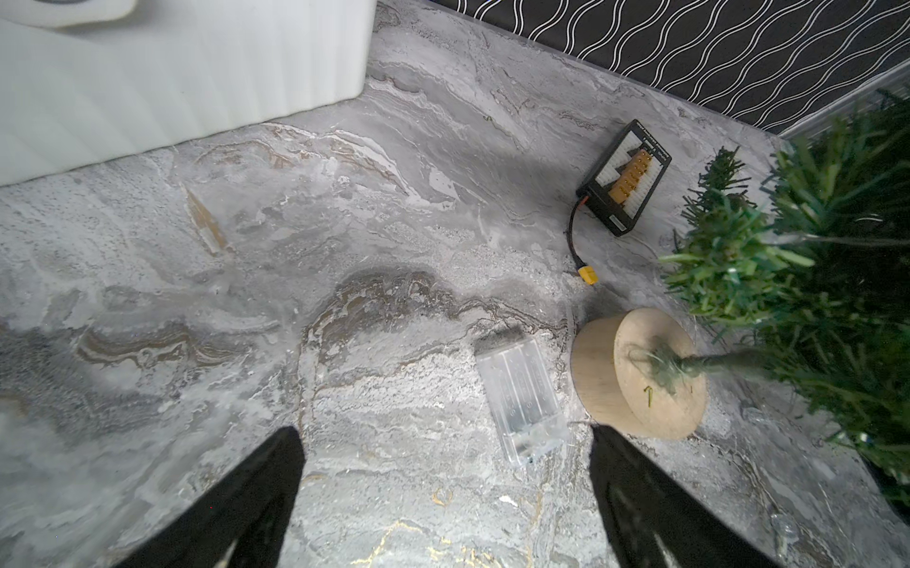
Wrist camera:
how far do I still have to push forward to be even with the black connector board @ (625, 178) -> 28.9 centimetres
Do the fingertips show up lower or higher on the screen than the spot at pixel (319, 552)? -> higher
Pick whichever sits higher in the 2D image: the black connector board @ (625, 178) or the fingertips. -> the black connector board @ (625, 178)
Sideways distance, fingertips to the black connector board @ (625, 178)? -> right 19.4 centimetres
